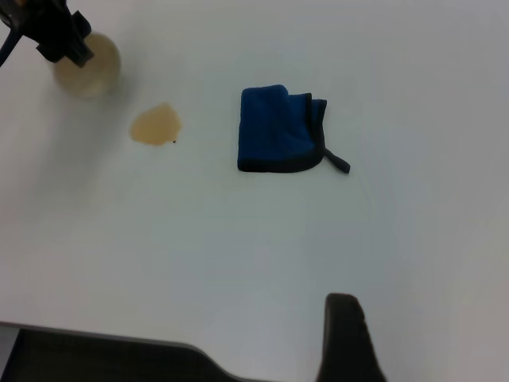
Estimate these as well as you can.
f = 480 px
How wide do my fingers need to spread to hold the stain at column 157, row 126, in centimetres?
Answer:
6.5 cm
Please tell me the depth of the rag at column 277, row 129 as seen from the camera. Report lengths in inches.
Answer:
23.3 in
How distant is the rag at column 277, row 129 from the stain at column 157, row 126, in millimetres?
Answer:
154 mm
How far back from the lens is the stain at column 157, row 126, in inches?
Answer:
24.2 in
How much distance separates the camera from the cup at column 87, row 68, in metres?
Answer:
0.620 m
